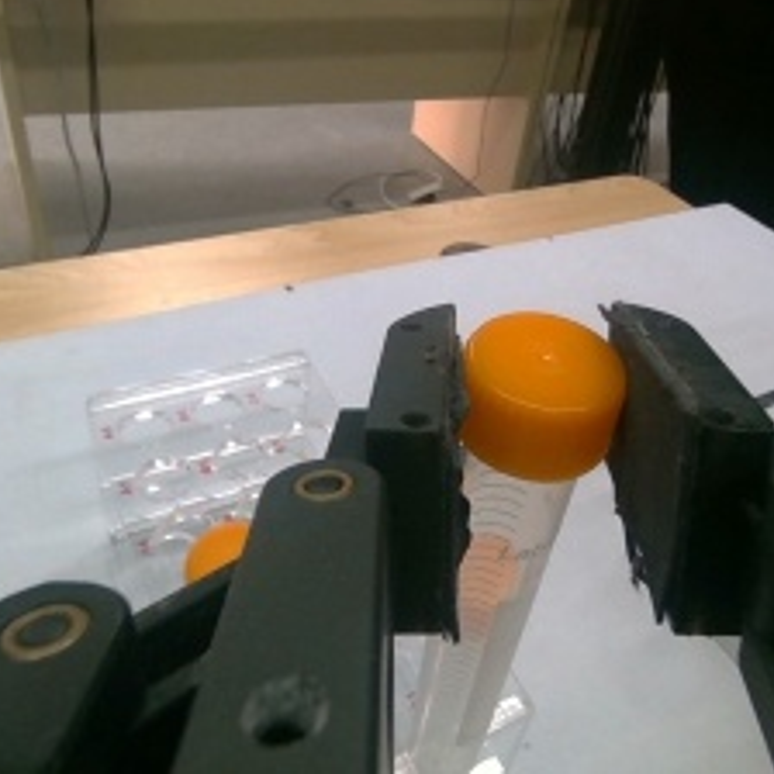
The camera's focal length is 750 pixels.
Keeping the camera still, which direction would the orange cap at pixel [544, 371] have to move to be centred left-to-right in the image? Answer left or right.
left
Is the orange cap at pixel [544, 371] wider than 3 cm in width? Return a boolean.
false
